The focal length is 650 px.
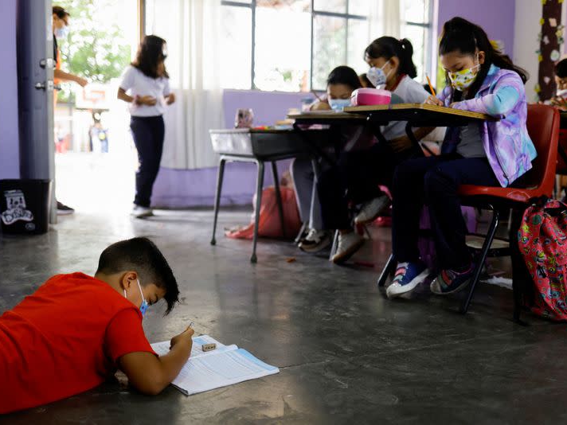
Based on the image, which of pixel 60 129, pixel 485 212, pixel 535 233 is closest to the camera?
pixel 535 233

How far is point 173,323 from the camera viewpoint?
2098 mm

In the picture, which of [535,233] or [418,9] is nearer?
[535,233]

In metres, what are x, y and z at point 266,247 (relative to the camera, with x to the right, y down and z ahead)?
(-0.10, 0.19, 3.64)

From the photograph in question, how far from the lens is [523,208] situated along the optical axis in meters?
2.30

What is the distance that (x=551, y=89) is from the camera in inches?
266

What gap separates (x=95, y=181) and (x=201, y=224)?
408 cm

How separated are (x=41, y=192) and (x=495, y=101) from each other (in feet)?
9.33

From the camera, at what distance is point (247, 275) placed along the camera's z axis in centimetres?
287

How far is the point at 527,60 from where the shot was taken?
7.07 metres

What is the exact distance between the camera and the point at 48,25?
4320mm

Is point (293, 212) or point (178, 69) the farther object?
point (178, 69)

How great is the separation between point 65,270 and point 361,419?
1882 mm

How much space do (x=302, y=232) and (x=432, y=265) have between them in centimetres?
101

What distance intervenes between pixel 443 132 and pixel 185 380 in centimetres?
220

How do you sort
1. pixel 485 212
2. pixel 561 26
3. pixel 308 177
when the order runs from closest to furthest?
pixel 308 177 → pixel 485 212 → pixel 561 26

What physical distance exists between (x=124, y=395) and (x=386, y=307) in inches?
44.2

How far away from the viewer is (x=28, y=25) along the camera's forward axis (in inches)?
171

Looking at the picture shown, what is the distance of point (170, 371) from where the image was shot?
4.88 feet

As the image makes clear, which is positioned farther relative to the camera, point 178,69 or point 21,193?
point 178,69

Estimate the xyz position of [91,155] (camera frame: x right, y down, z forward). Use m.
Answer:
(-4.23, -1.26, 14.42)

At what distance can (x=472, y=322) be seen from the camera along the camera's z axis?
7.12 feet

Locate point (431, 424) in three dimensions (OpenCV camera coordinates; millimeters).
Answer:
(309, 444, 1365)
